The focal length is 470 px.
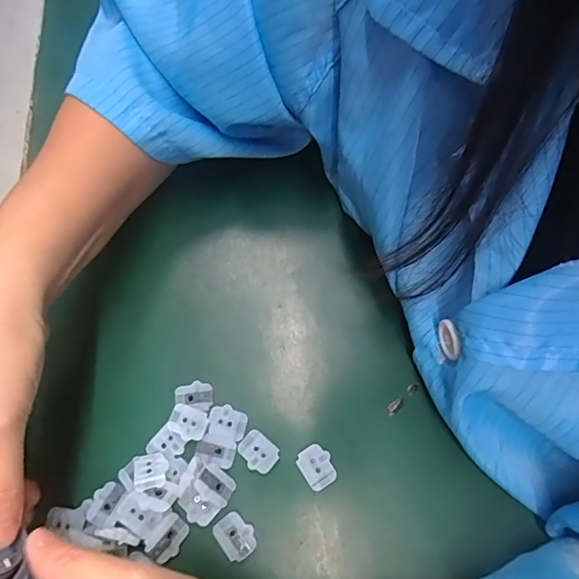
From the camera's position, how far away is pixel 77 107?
25.4 centimetres

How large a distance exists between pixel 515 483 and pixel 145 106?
27.7 centimetres

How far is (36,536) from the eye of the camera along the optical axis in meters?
0.20

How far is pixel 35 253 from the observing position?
213mm

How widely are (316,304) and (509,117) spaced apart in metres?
0.15

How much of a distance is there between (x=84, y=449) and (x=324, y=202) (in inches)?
8.26

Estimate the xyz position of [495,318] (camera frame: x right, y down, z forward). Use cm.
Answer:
(8.6, 1.2, 19.6)

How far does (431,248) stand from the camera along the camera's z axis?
0.769ft

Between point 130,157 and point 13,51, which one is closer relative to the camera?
point 130,157

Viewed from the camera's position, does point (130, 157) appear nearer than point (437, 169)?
No

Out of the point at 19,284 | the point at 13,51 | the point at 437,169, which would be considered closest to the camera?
the point at 19,284

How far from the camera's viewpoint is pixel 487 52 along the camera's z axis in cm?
17.5

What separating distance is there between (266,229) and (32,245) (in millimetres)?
144

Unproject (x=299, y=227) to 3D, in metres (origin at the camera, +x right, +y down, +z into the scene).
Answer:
(0.006, -0.041, 0.314)

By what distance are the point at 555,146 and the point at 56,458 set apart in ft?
0.94

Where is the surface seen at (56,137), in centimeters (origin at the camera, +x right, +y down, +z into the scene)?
(-12.5, -8.1, 25.3)

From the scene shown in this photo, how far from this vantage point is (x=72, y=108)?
25.6cm

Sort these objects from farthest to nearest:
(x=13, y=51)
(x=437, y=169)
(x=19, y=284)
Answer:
(x=13, y=51), (x=437, y=169), (x=19, y=284)

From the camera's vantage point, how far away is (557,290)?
0.603 feet

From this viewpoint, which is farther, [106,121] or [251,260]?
[251,260]

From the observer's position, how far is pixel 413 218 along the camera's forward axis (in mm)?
230

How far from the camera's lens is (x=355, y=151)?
9.22 inches

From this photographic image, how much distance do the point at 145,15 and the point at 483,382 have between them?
0.26 meters
